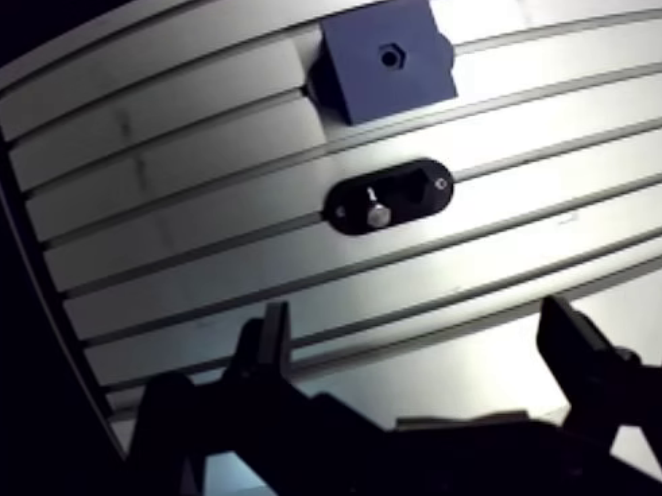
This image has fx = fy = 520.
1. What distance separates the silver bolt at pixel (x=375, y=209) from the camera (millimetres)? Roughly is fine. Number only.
363
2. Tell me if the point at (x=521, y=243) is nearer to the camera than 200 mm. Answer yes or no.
no
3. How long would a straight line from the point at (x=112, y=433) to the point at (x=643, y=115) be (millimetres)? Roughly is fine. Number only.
586
